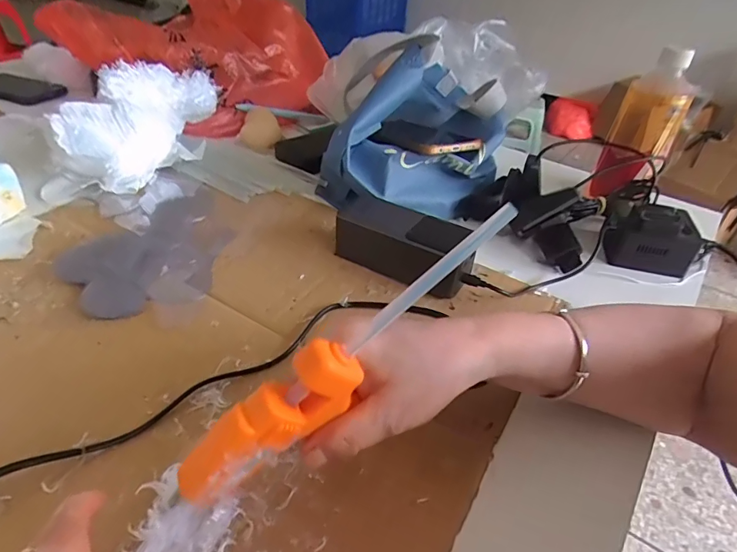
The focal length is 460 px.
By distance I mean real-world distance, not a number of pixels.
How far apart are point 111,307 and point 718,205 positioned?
222.0 cm

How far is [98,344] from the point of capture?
35.8 cm

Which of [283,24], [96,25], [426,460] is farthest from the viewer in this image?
[283,24]

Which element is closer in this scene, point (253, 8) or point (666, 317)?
point (666, 317)

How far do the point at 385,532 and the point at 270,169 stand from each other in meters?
0.453

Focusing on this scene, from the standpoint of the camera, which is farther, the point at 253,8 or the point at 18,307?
the point at 253,8

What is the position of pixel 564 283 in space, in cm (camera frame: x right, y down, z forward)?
(19.1, 0.7, 45.0)

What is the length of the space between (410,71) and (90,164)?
1.263 ft

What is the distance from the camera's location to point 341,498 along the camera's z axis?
10.82 inches

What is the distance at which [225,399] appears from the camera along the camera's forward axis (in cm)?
32.6

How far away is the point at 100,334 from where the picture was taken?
366 mm

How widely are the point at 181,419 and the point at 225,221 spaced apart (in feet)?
0.849

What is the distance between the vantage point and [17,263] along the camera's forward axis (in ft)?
1.409

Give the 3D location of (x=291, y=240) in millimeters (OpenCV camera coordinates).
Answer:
(-81, -38, 484)

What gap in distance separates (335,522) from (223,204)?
38.8 cm

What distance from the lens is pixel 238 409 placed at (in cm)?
22.6

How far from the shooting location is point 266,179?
0.573 m

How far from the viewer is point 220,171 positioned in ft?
1.904

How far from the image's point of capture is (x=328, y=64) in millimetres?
752

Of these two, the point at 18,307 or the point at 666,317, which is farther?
the point at 18,307

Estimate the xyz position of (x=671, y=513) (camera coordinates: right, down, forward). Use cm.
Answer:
(71.4, 56.1, 108.9)

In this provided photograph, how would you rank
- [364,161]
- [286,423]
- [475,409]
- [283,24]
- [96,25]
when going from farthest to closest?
[283,24], [96,25], [364,161], [475,409], [286,423]

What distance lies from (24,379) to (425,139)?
494 millimetres
